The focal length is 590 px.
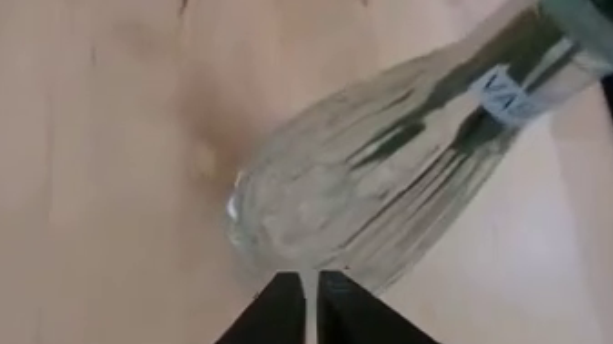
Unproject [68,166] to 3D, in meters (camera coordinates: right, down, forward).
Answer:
(-0.083, -0.002, 0.197)

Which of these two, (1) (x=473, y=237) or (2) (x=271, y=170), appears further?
(1) (x=473, y=237)

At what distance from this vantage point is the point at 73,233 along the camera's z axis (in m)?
0.189

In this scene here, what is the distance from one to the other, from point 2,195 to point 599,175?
27.2cm

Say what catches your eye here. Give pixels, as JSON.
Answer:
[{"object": "clear glass vase", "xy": [375, 172]}]

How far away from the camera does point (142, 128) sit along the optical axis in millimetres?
214

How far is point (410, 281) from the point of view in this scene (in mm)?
237

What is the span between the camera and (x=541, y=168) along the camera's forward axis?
0.957ft

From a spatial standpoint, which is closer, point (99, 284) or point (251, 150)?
point (99, 284)

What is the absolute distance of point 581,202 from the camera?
0.294 m

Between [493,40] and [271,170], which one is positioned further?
[271,170]

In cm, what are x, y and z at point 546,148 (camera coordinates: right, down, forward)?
(11.4, -1.1, 29.9)

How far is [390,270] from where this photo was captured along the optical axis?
180 millimetres

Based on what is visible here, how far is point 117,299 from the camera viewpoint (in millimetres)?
187

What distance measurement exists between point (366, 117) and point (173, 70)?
10.0cm

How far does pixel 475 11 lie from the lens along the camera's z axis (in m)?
0.317

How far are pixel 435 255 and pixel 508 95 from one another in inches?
5.18

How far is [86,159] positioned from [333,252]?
0.306ft
